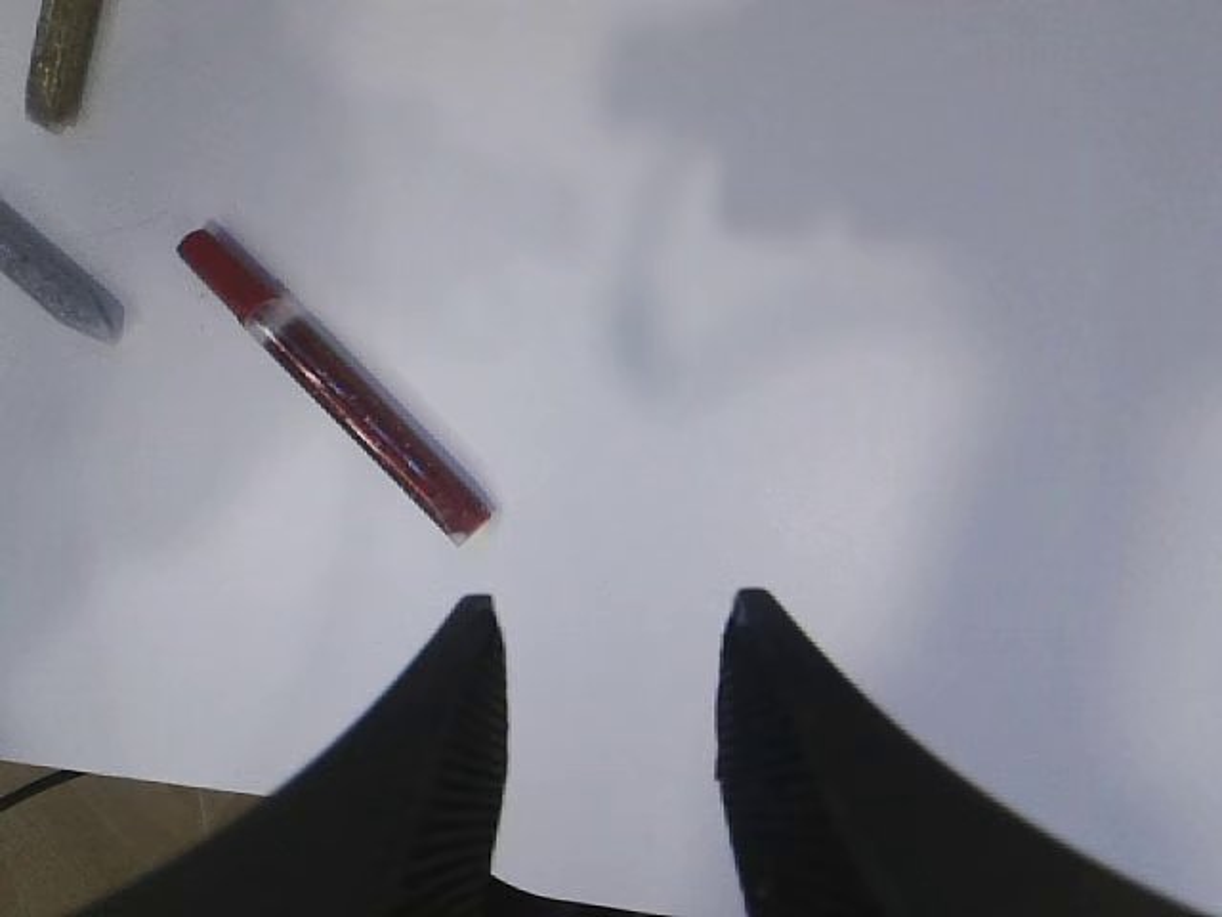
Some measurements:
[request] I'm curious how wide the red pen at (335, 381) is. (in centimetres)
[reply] 1.8
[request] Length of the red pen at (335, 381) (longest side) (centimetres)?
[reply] 13.0
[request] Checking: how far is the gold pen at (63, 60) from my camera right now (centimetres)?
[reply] 30.1
